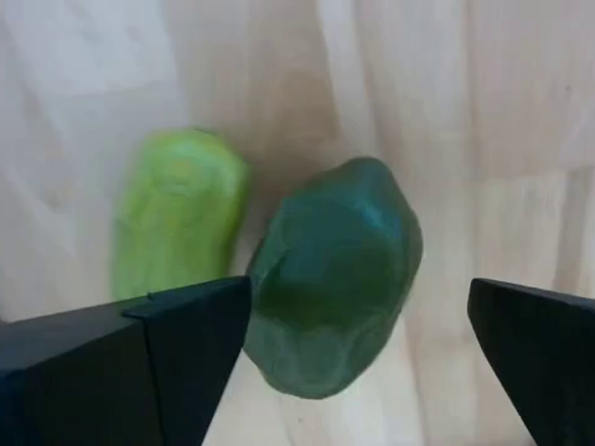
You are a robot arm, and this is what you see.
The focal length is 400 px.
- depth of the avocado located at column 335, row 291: 11.0 cm
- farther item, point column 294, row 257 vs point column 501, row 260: point column 501, row 260
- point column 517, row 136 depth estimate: 13.6 cm
